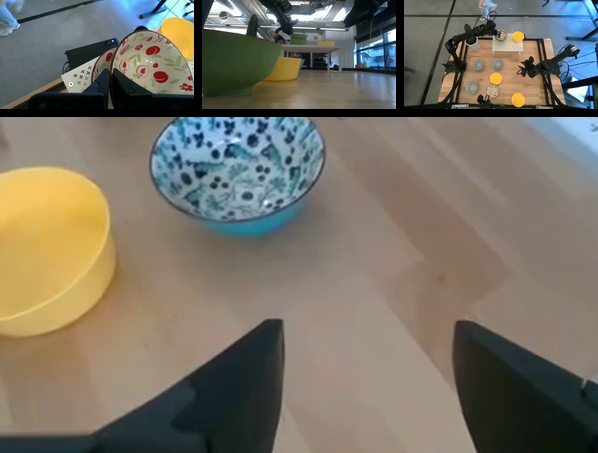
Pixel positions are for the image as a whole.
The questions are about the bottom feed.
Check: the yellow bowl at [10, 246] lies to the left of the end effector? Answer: Yes.
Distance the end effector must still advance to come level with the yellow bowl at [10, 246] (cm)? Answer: 23.5 cm.
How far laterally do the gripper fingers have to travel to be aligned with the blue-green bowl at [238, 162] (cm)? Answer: 8.4 cm to the left.
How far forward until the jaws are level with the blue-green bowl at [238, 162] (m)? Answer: 0.283 m.
